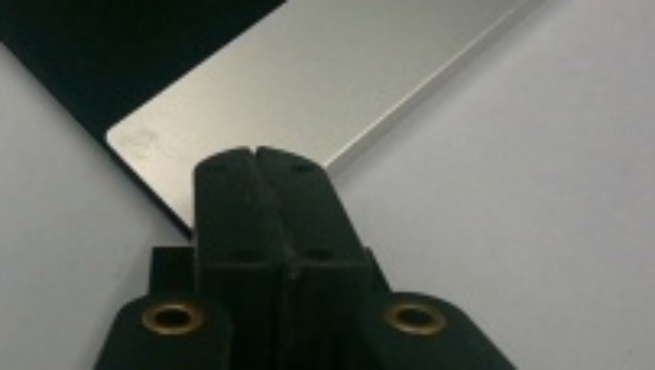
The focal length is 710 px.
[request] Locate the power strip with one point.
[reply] not in this picture
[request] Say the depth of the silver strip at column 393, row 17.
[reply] approximately 14.0 centimeters
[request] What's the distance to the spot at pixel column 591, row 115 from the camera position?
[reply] approximately 13.5 centimeters
